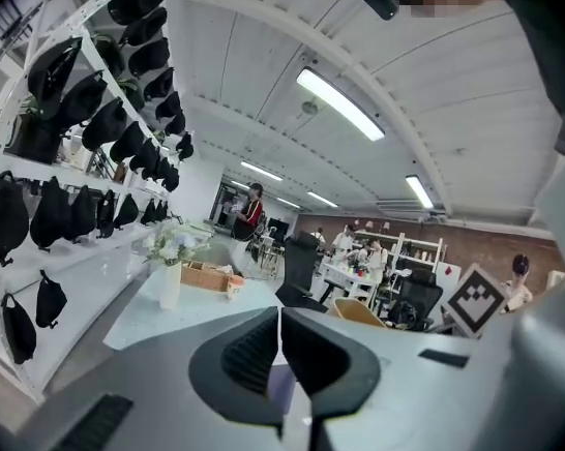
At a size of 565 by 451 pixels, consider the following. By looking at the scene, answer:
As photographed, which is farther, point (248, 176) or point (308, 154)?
point (248, 176)

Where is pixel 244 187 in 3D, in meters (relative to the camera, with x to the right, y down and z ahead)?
(-1.284, -1.297, 5.183)

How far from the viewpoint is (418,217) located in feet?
11.056

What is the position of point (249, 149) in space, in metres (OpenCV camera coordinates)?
(-0.868, -2.063, 3.953)

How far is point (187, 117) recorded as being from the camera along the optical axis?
9.210 ft

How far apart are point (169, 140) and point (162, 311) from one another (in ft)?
7.361

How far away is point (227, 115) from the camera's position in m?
2.463

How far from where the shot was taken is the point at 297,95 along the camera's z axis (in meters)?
1.845

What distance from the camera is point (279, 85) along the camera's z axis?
1730 mm

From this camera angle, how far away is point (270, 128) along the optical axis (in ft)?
9.125

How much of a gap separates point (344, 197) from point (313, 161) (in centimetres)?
218.3

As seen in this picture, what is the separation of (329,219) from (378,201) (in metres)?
1.766

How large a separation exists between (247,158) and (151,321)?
4865 millimetres

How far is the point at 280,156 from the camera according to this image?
3.812m

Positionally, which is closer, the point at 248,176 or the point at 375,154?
the point at 375,154

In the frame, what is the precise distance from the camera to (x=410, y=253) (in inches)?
127.43

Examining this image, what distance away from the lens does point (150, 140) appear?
829 millimetres

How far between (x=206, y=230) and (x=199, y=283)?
4.730 ft

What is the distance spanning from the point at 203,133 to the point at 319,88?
140.54 inches

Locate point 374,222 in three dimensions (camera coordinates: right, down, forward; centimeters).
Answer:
(279.3, -9.1, 441.3)

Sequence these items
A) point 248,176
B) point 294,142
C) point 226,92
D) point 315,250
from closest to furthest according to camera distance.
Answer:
point 315,250, point 226,92, point 294,142, point 248,176

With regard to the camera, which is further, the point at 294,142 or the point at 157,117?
the point at 294,142

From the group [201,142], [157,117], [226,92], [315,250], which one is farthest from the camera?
[201,142]
